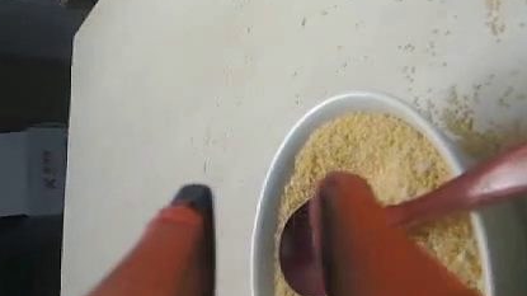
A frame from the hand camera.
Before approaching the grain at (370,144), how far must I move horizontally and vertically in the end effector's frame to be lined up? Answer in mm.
right 39 mm, then down 36 mm
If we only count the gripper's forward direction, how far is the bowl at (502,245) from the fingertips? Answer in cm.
about 5.2 cm
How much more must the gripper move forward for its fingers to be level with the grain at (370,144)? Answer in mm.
about 106 mm
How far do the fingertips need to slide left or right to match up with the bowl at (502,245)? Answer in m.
right 0.069 m
